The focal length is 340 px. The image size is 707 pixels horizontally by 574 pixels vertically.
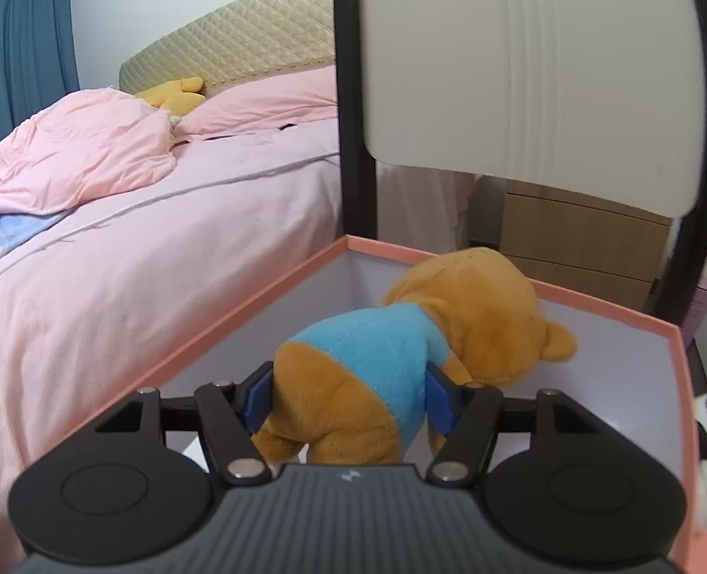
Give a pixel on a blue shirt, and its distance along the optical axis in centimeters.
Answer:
(403, 349), 12.4 centimeters

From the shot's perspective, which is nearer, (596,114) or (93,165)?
(596,114)

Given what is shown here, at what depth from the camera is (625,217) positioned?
54.7 centimetres

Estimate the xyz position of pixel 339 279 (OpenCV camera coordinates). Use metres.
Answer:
(-0.013, -0.007, 0.320)

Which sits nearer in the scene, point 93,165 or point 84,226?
point 84,226

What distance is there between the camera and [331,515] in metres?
0.04

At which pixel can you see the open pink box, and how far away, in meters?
(246, 312), 0.236 meters

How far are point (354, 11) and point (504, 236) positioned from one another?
57.4 centimetres

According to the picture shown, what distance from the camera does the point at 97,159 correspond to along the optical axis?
0.47 metres

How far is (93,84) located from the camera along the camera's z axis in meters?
1.57

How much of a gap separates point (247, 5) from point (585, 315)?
136.9 centimetres

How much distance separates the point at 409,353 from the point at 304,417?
44 millimetres

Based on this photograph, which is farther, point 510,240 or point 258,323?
point 510,240

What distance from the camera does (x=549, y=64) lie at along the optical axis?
183 millimetres

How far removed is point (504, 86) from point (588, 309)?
0.576 ft

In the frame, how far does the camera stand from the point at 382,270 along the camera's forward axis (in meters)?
0.31

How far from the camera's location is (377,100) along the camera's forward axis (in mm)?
266

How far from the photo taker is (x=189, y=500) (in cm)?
4.4

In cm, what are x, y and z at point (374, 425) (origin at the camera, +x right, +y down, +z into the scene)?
(0.7, 4.7, 11.0)
